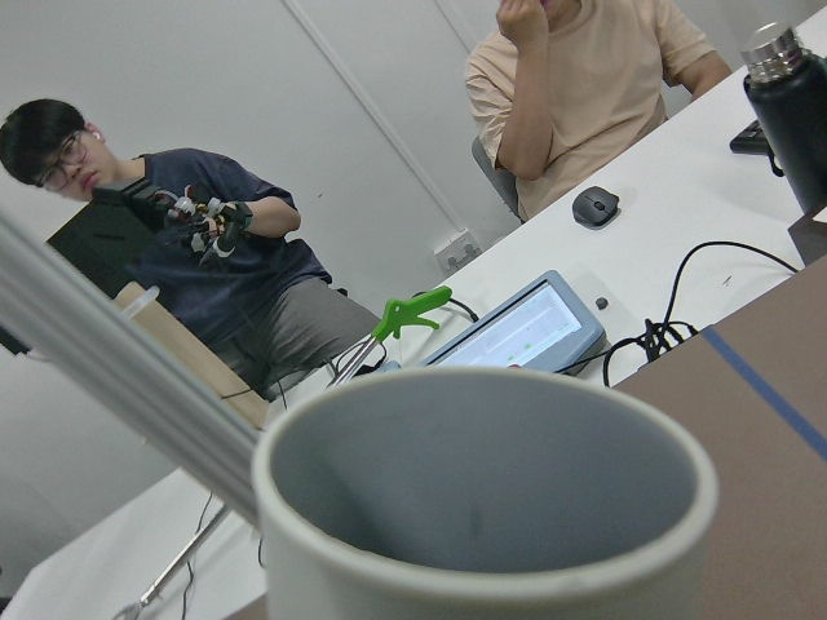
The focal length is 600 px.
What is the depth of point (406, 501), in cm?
15.4
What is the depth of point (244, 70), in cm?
213.1
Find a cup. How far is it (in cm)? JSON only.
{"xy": [481, 494], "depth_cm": 15.6}
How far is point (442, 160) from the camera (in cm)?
234.7
